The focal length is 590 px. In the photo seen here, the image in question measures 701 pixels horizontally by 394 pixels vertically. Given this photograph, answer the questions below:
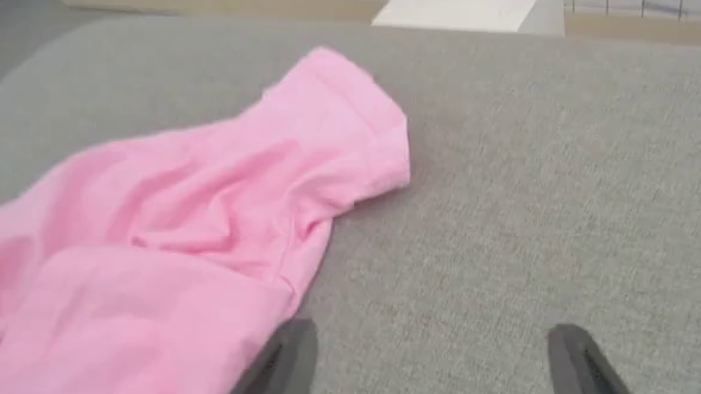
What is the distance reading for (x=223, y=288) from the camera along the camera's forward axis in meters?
0.254

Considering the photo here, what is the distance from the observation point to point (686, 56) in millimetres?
310

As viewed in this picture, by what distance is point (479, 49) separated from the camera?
371 mm

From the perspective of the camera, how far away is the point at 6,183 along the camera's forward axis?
16.80 inches

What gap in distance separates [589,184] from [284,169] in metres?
0.149

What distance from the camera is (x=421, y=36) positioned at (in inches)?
15.98

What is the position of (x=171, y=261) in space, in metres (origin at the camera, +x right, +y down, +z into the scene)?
(-0.077, 0.029, 0.264)

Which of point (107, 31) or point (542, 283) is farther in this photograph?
point (107, 31)

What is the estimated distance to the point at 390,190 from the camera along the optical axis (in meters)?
0.297

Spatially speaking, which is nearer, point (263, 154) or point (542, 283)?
point (542, 283)

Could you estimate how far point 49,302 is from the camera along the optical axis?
0.849ft

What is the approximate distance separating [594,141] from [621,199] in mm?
41

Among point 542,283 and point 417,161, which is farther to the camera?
point 417,161

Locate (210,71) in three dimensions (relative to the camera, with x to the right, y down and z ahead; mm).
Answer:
(-97, -87, 445)

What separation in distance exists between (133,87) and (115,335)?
10.47 inches

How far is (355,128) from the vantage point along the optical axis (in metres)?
0.304

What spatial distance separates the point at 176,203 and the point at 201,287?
0.062 m
